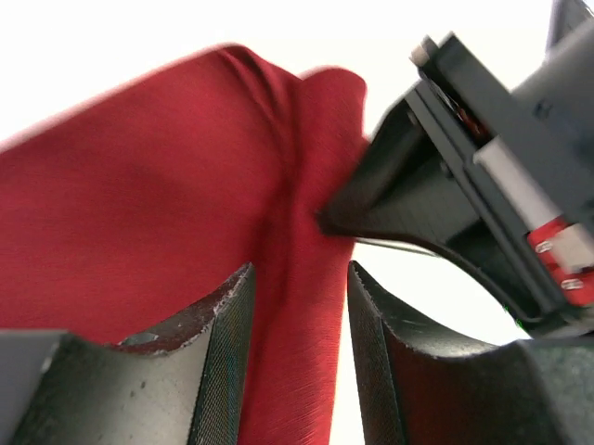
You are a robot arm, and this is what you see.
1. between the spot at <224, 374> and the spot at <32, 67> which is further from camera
spot at <32, 67>
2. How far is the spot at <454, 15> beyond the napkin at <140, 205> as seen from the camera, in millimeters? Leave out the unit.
132
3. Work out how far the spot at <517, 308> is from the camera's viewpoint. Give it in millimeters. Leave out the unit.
94
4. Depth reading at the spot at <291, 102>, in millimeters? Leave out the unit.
216
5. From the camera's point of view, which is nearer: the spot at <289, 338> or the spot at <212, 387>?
spot at <212, 387>
